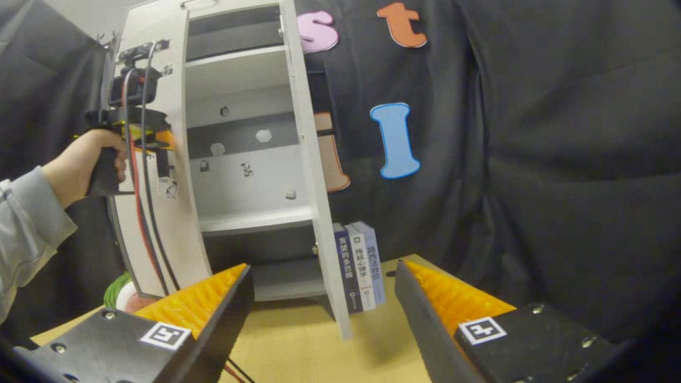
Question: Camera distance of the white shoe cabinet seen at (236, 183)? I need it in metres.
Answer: 0.804

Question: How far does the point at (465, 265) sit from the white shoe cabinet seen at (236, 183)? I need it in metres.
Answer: 1.084

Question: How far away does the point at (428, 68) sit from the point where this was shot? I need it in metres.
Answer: 0.948

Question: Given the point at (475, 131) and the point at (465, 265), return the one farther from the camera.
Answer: point at (465, 265)

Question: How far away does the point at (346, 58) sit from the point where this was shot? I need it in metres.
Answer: 0.912

